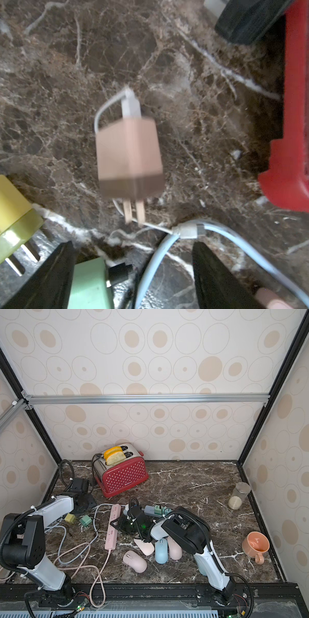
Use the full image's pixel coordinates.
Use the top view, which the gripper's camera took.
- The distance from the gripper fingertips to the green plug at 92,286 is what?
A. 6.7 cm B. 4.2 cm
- B
